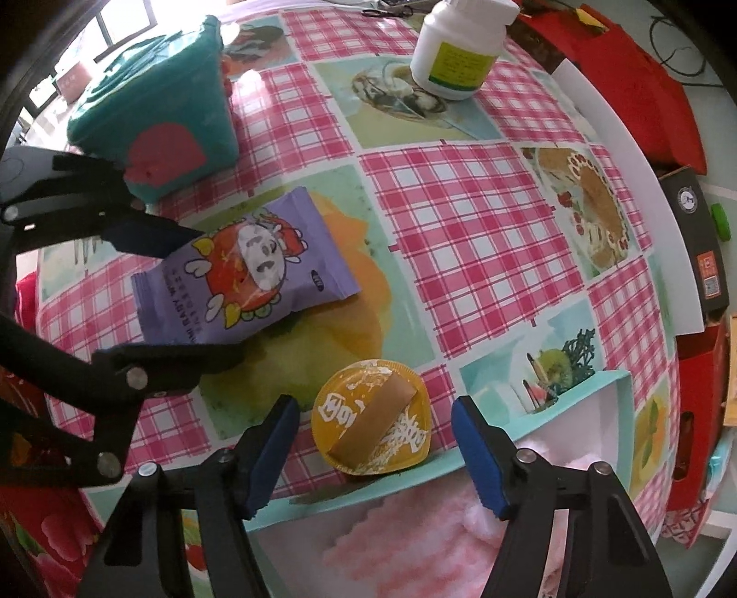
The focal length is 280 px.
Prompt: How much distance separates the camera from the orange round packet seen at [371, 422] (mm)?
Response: 107 millimeters.

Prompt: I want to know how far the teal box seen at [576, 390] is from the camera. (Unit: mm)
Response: 132 millimeters.

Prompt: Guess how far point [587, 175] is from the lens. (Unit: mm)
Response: 174 millimeters.

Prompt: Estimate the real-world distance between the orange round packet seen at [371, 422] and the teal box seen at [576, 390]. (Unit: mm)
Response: 122 millimeters.

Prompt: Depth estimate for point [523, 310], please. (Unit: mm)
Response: 145 millimeters.

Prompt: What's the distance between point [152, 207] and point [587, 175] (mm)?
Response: 335 millimeters.

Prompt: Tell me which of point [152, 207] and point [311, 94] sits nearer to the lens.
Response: Point [152, 207].

